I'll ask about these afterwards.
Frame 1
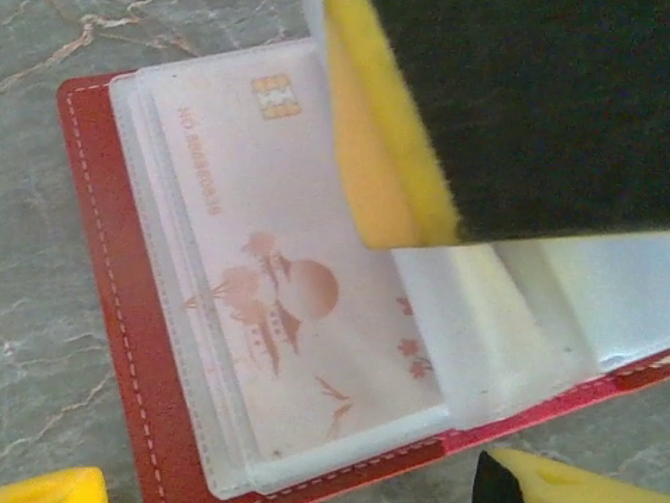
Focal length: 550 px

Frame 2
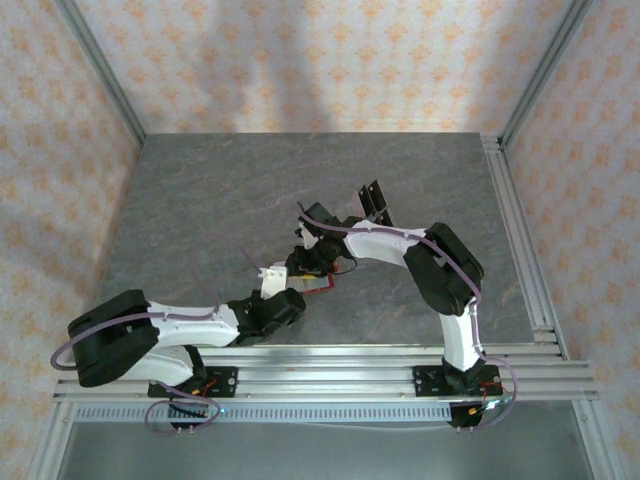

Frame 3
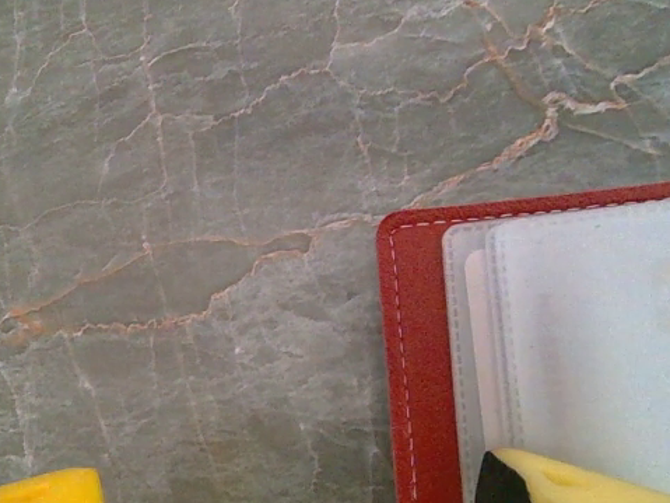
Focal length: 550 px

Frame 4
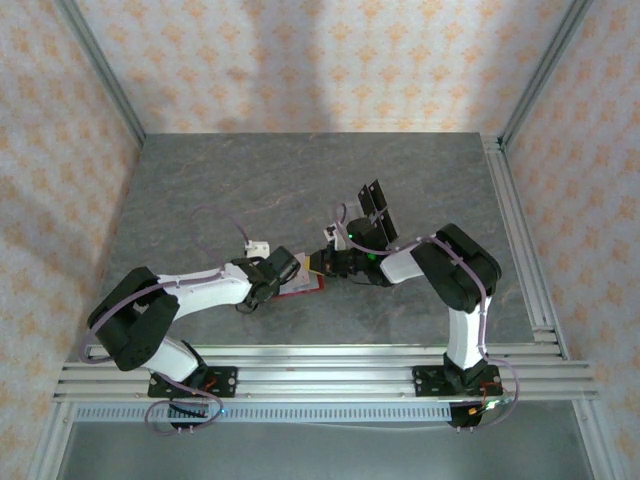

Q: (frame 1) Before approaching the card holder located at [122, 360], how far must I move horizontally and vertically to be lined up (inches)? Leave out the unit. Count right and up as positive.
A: (-1.3, 0.3)
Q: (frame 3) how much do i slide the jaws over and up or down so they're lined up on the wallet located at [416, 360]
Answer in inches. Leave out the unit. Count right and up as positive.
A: (1.0, 0.4)
